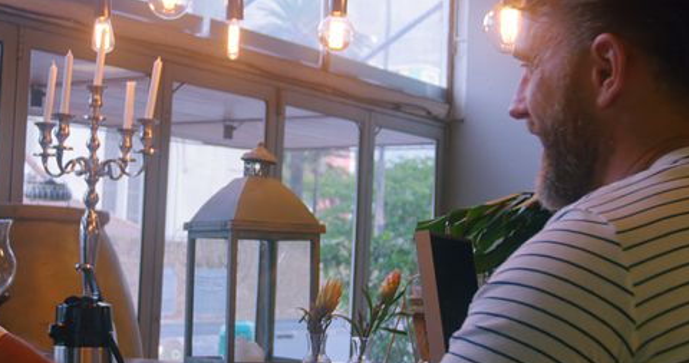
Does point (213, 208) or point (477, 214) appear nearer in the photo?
point (477, 214)

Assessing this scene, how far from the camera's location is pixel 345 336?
8.88 meters

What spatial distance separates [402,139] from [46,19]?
3.76 metres

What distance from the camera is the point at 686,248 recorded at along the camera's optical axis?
125 cm

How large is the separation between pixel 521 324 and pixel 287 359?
250 cm

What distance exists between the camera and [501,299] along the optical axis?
1.24m

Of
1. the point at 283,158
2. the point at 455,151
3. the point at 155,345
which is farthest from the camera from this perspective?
the point at 455,151

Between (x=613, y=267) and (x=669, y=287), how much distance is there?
0.06 m

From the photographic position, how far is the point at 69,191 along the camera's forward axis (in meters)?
6.55

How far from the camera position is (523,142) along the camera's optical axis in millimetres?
9779

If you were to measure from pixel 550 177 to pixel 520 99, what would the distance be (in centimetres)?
10

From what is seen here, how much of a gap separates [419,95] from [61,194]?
3.87 metres

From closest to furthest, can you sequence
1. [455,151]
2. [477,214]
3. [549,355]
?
[549,355] < [477,214] < [455,151]

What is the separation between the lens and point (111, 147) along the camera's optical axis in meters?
6.88

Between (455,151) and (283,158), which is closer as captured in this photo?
(283,158)

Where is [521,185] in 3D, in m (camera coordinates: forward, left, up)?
(9.77, -1.28, -0.03)

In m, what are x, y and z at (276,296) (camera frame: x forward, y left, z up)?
(3.76, 0.19, -0.32)

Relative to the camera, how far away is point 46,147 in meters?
4.18

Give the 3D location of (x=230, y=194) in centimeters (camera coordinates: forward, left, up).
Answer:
(364, 31, -4)

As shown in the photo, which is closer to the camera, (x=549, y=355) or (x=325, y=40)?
(x=549, y=355)

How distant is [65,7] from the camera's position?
6.51 metres

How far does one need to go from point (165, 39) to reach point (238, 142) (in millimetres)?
1067

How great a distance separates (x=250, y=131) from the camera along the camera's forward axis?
8093 mm
